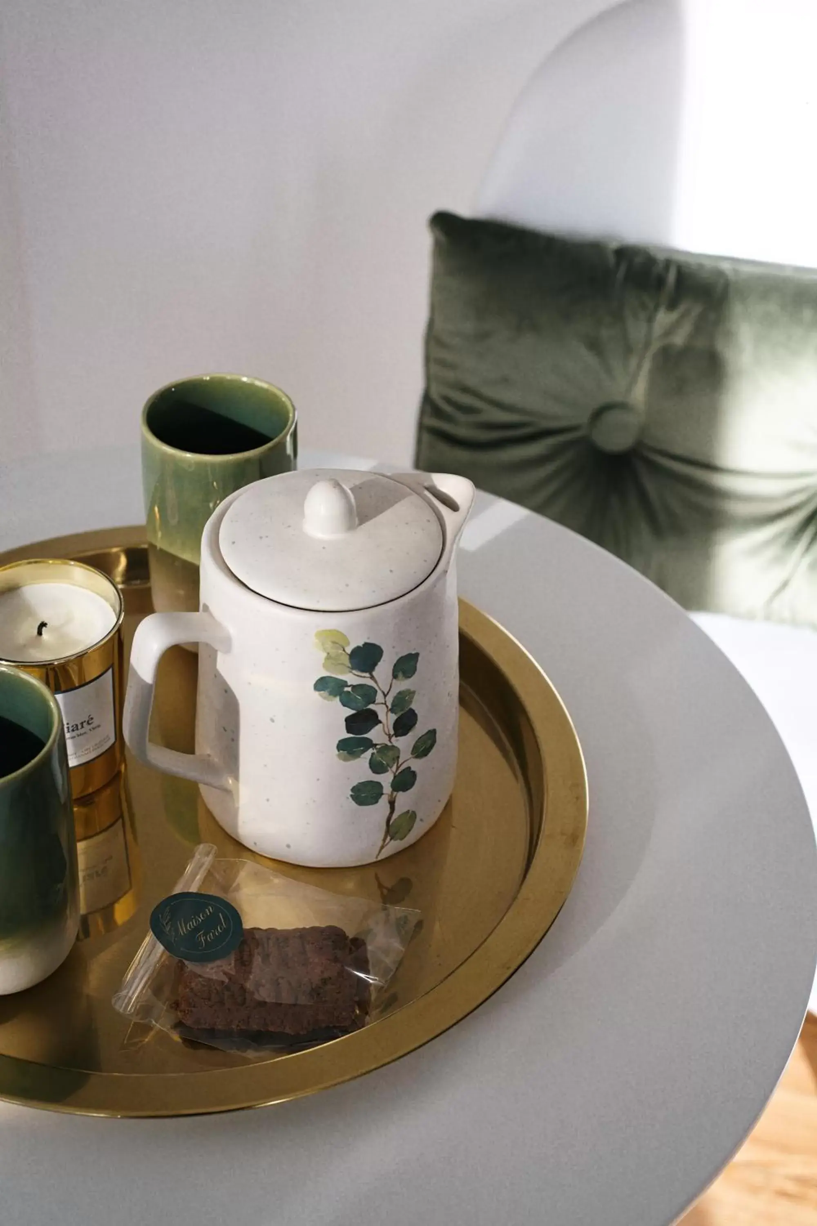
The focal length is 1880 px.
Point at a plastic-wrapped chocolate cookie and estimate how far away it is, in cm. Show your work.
Location: (277, 987)
Endpoints: (174, 1004), (368, 972)
Apparent span = √((368 − 174)² + (1004 − 972)²) = 197 px
True span ≈ 8.1 cm
Depth = focal length × true span / apparent span = 1880 × 8.1 / 197 = 77.3 cm
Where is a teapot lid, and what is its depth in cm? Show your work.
Location: (331, 540)
Endpoints: (218, 537), (441, 542)
Apparent span = √((441 − 218)² + (542 − 537)²) = 223 px
True span ≈ 9.1 cm
Depth = focal length × true span / apparent span = 1880 × 9.1 / 223 = 76.7 cm
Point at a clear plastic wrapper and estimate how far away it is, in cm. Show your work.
Location: (267, 959)
Endpoints: (128, 969), (405, 949)
Apparent span = √((405 − 128)² + (969 − 949)²) = 278 px
True span ≈ 11.6 cm
Depth = focal length × true span / apparent span = 1880 × 11.6 / 278 = 78.4 cm
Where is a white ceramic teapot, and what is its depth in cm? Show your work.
Location: (319, 665)
Endpoints: (286, 860), (352, 473)
Apparent span = √((352 − 286)² + (860 − 473)²) = 393 px
True span ≈ 16.2 cm
Depth = focal length × true span / apparent span = 1880 × 16.2 / 393 = 77.5 cm
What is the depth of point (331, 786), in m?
0.790
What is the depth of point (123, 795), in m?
0.884
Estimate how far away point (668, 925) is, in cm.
82.3
